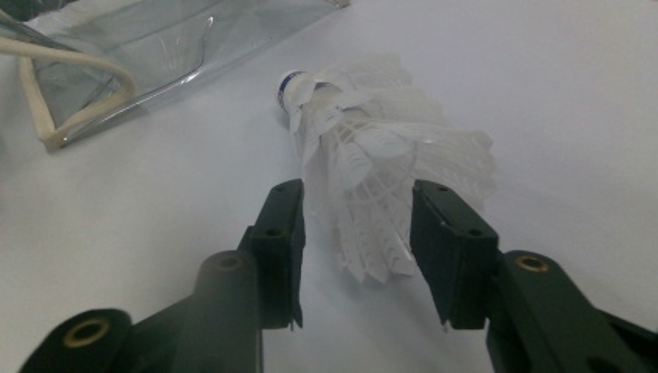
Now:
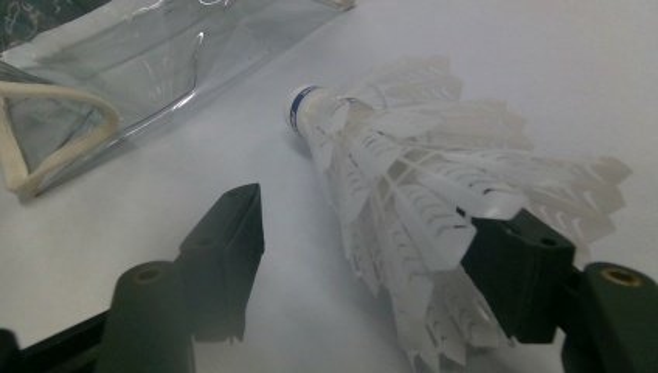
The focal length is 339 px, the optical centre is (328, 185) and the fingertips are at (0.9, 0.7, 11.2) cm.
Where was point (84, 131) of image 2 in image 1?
[104, 96]
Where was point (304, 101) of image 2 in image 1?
[290, 83]
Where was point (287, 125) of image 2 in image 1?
[276, 102]
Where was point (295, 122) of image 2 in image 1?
[282, 99]
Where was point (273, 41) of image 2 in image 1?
[274, 30]
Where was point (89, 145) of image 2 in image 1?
[107, 108]
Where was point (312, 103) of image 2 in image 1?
[296, 84]
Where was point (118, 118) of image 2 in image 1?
[134, 87]
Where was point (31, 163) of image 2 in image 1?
[57, 120]
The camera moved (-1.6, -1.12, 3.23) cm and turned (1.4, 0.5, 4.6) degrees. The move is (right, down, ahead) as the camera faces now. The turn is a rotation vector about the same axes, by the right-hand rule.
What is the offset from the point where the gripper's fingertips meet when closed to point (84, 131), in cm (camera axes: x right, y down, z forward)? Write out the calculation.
In image 1: (104, 96)
Lens distortion: small
With the camera's turn undone = (104, 96) rotated by (-1.4, -0.5, -4.6) degrees = (95, 123)
Shift in x = 95 - 84 = 11 px
Pixels from centre = 95 - 328 = -233 px
Depth = (focal length · move right - pixels from centre · move ahead) / shift = (339 · (-1.6) - (-233) · 3.23) / 11 = (-542.4 - (-752.59)) / 11 = 210.19 / 11 = 19.1 cm
Right of the camera ≈ -13.9 cm
Down from the camera ≈ -3.1 cm
Offset = (right, down, depth) - fingertips = (-13.9, -3.1, 19.1) - (0.9, 0.7, 11.2) = (-14.8, -3.8, 7.9) cm
If I closed now, would that point be between the fingertips? no
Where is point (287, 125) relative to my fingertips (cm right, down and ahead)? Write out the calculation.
In image 1: (276, 102)
Lens distortion: small
With the camera's turn undone = (276, 102) rotated by (-1.4, -0.5, -4.6) degrees = (267, 115)
Shift in x = 267 - 287 = -20 px
Pixels from centre = 267 - 328 = -61 px
Depth = (focal length · move right - pixels from centre · move ahead) / shift = (339 · (-1.6) - (-61) · 3.23) / (-20) = (-542.4 - (-197.03)) / (-20) = -345.37 / (-20) = 17.3 cm
Right of the camera = (x - centre x) · depth / focal length = (287 - 328) · 17.3 / 339 = -2.1 cm
Down from the camera = (y - centre y) · depth / focal length = (125 - 185) · 17.3 / 339 = -3.1 cm
Offset = (right, down, depth) - fingertips = (-2.1, -3.1, 17.3) - (0.9, 0.7, 11.2) = (-3.0, -3.8, 6.1) cm
If I closed now, would that point be between the fingertips? no
